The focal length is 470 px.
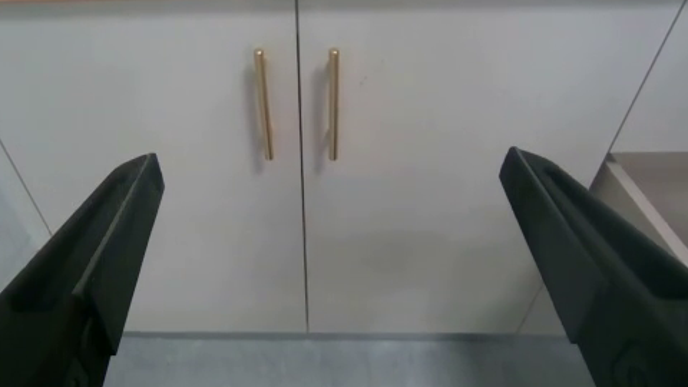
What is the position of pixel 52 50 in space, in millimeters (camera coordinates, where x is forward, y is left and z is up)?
(464, 317, 155)

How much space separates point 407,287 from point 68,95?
571mm

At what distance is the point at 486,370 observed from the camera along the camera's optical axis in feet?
3.058

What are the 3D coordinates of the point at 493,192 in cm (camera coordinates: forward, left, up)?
(64.0, -19.6, 0.0)

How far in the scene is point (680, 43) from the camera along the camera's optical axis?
1.687ft

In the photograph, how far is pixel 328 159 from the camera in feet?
1.929

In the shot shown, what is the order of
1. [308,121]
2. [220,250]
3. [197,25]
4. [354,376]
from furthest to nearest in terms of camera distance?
1. [354,376]
2. [220,250]
3. [308,121]
4. [197,25]

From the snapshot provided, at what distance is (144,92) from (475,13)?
366mm

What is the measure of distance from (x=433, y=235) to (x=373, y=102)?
0.250m

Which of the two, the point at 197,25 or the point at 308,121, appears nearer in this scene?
the point at 197,25

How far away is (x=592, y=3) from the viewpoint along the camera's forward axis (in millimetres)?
473

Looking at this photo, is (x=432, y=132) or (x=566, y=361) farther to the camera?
(x=566, y=361)

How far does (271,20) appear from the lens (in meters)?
0.462

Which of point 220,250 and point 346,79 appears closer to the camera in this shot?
point 346,79

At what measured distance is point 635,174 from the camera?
64.4 cm

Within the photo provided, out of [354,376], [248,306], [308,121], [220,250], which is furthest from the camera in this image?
[354,376]

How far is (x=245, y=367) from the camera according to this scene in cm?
90.7

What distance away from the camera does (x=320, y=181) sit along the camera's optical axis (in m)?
0.610

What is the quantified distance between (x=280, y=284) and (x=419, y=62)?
427mm

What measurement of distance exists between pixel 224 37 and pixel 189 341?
693 mm

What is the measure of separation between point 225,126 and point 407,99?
21.6 cm

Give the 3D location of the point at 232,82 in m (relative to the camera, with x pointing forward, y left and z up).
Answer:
(0.504, 0.126, 0.123)

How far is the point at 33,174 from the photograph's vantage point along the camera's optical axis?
0.571 m
